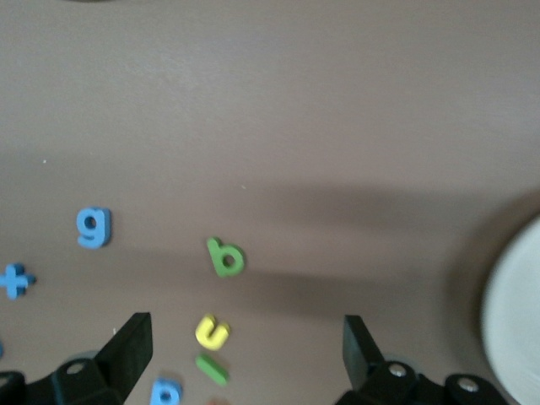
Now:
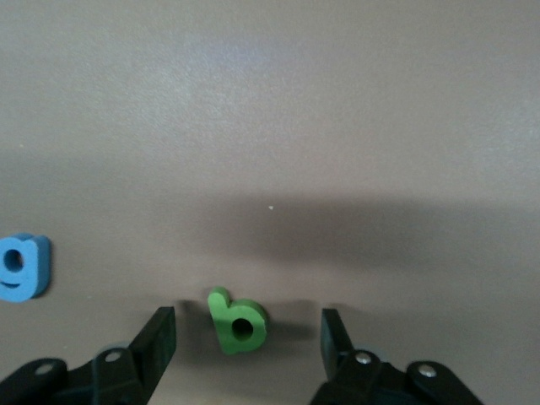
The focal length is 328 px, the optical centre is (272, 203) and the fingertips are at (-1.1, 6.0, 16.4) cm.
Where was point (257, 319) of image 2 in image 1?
[238, 255]
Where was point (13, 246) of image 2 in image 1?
[89, 214]
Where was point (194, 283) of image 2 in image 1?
[199, 234]
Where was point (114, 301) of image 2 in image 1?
[151, 247]
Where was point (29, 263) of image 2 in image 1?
[99, 225]
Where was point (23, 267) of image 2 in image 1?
[95, 227]
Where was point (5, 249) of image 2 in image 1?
[85, 216]
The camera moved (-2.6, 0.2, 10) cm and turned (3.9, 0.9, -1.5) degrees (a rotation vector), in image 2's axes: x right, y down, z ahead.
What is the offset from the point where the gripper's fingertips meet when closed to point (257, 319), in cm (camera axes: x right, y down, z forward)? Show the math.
Same point in image 1: (238, 255)
Lens distortion: small
Corrected for the turn = (238, 255) rotated by (-3.9, -0.9, 1.5) degrees = (231, 277)
Shift in y = 277 - 319 = -42 px
Pixels from centre = 277 - 203 = 74 px
Depth = (focal length · move down - pixels from centre · move ahead) / shift = (328 · 0.2 - 74 · 10) / (-42) = (65.6 - 740) / (-42) = -674.4 / (-42) = 16.1 cm
Right of the camera = (x - centre x) · depth / focal length = (257 - 272) · 16.1 / 328 = -0.7 cm
Down from the camera = (y - centre y) · depth / focal length = (319 - 203) · 16.1 / 328 = 5.7 cm
From the fingertips = (right, down, depth) - fingertips = (-0.7, 5.7, 16.1) - (-1.1, 6.0, 16.4) = (0.4, -0.3, -0.3) cm
Would the fingertips close on that exact spot? yes
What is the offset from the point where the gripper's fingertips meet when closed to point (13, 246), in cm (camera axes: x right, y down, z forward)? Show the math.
Same point in image 1: (89, 214)
Lens distortion: small
Corrected for the turn = (89, 214) rotated by (-3.9, -0.9, 1.5) degrees = (81, 232)
Shift in x = 81 - 13 = 68 px
Pixels from centre = 81 - 272 = -191 px
Depth = (focal length · move right - pixels from centre · move ahead) / shift = (328 · (-2.6) - (-191) · 10) / 68 = (-852.8 - (-1910)) / 68 = 1057.2 / 68 = 15.5 cm
Right of the camera ≈ -12.4 cm
Down from the camera ≈ 2.1 cm
From the fingertips = (right, down, depth) - fingertips = (-12.4, 2.1, 15.5) - (-1.1, 6.0, 16.4) = (-11.3, -3.9, -0.9) cm
Would the fingertips close on that exact spot? no
